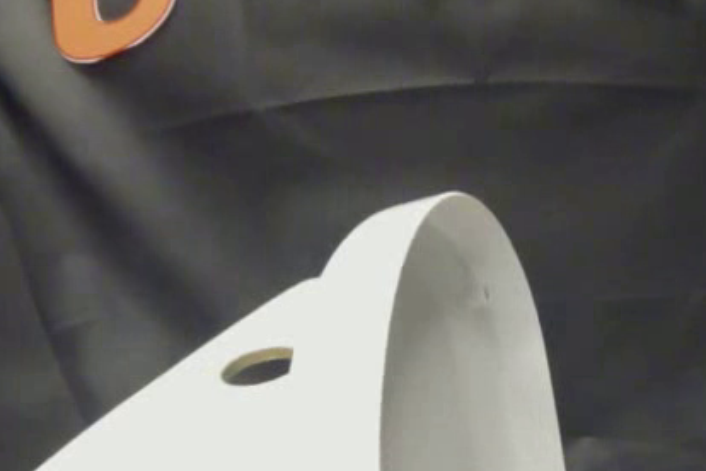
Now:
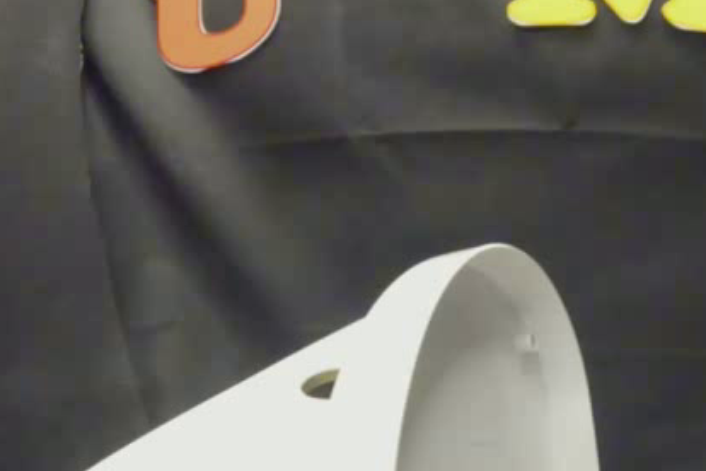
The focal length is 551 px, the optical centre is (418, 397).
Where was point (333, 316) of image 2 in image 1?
[253, 293]
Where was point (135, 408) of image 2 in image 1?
[69, 416]
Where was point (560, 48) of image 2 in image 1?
[469, 3]
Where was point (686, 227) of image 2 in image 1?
[611, 172]
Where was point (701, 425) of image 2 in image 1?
[646, 368]
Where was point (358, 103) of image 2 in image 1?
[263, 74]
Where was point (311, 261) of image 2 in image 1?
[226, 240]
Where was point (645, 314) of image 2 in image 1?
[577, 262]
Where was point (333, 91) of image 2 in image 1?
[235, 64]
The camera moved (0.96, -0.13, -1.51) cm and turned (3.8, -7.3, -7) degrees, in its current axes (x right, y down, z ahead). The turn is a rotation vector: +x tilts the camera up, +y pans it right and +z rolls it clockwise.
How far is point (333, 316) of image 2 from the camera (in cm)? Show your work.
Match in image 1: (253, 293)
Lens distortion: too large to triangulate
Depth ≈ 61.3 cm
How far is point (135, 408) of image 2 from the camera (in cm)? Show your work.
Match in image 1: (69, 416)
Lens distortion: too large to triangulate
Depth ≈ 72.9 cm
